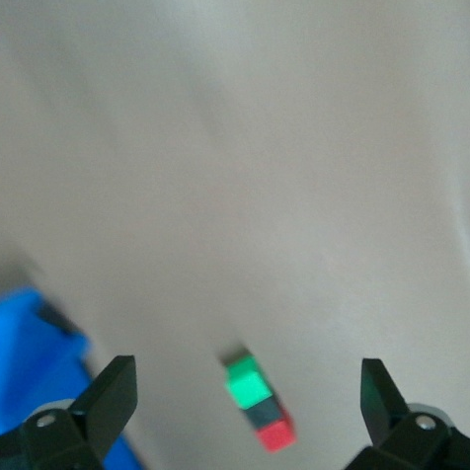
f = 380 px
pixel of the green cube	x=248, y=382
